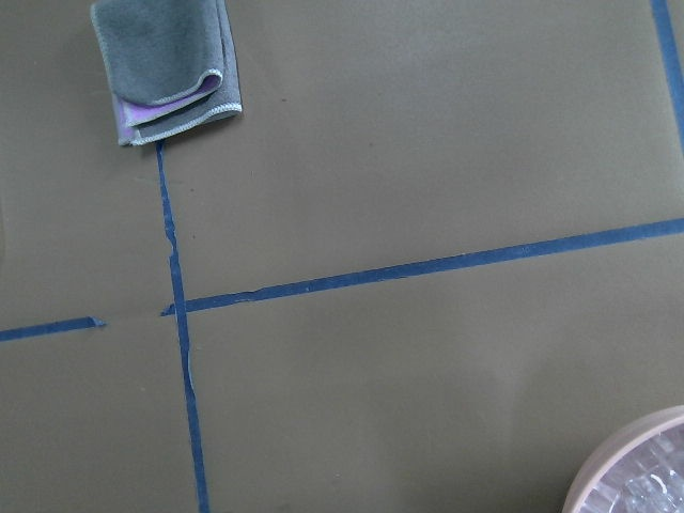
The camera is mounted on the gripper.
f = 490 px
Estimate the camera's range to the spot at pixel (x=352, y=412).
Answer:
Depth: 0.39 metres.
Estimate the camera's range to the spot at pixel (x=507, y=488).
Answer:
Depth: 0.36 metres.
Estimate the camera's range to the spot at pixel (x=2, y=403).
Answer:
Depth: 0.46 metres.
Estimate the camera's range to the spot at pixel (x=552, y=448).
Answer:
Depth: 0.35 metres.
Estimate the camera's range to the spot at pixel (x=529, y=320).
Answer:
Depth: 0.36 metres.
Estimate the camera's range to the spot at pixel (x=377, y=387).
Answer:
Depth: 0.38 metres.
